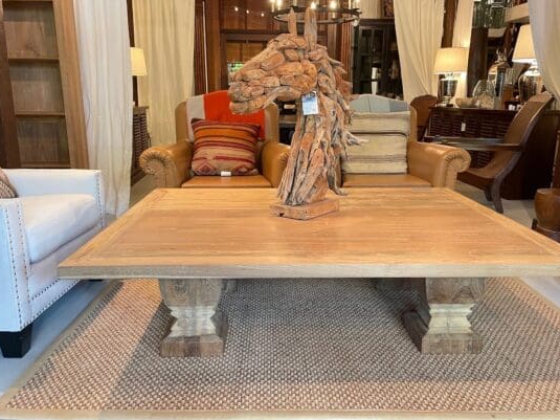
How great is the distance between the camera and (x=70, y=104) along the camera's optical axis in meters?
3.55

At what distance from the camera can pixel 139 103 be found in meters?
5.77

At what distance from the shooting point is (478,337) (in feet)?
5.64

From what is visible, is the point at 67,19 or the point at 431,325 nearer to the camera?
the point at 431,325

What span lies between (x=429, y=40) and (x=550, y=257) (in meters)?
5.42

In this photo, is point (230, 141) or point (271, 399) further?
point (230, 141)

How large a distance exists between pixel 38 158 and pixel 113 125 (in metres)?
0.72

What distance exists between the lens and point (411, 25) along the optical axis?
20.2 ft

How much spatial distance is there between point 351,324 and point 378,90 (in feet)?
18.2

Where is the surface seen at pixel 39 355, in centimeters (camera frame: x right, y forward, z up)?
(-87, 176, -52)

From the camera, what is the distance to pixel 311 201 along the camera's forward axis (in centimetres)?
191

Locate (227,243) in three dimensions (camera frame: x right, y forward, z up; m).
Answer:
(-0.17, 1.54, -0.11)

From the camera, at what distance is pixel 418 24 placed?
20.2 feet

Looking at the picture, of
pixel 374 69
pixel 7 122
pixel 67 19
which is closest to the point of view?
pixel 7 122

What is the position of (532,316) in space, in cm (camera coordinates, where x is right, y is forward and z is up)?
(107, 203, -45)

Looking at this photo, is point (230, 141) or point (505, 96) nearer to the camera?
point (230, 141)

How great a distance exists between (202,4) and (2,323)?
570 cm

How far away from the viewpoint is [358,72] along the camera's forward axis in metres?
6.89

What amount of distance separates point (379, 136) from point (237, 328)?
1886 millimetres

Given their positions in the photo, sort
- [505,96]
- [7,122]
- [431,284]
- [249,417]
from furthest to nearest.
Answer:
1. [505,96]
2. [7,122]
3. [431,284]
4. [249,417]

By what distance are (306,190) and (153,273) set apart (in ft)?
2.45

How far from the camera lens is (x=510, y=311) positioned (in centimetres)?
208

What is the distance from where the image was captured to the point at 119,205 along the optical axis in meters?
3.76
